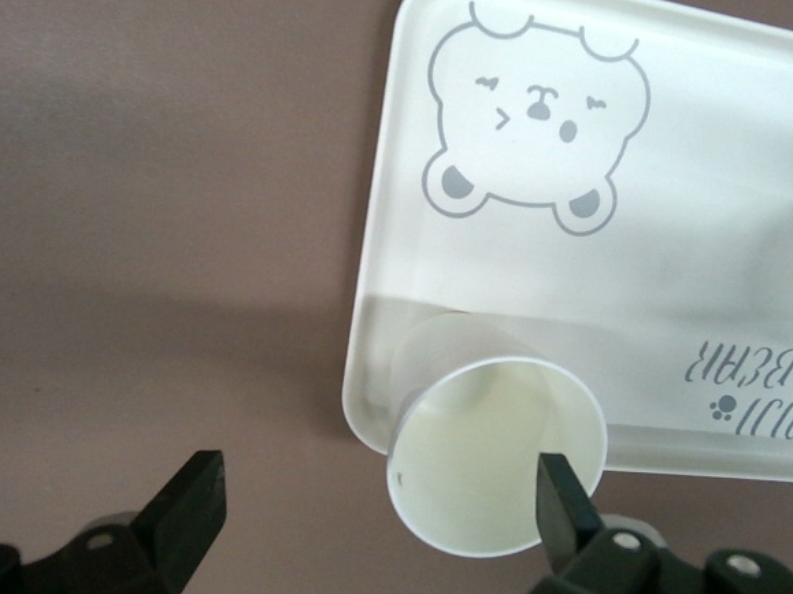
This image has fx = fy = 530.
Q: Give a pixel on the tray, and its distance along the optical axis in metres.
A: [738, 208], 0.260 m
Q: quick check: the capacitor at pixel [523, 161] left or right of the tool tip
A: I can't tell, because I don't see any capacitor.
